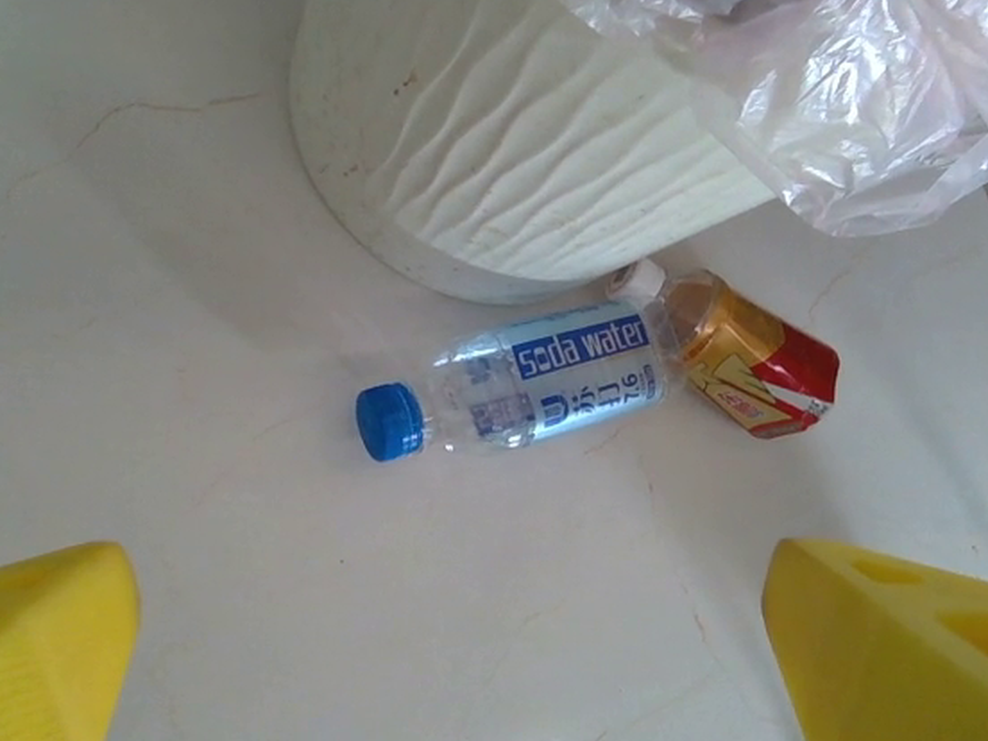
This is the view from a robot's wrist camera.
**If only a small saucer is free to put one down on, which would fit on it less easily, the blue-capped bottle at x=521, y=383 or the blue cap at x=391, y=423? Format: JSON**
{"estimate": "the blue-capped bottle"}

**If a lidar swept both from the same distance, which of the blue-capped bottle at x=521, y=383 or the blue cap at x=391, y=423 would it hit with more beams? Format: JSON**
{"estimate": "the blue-capped bottle"}

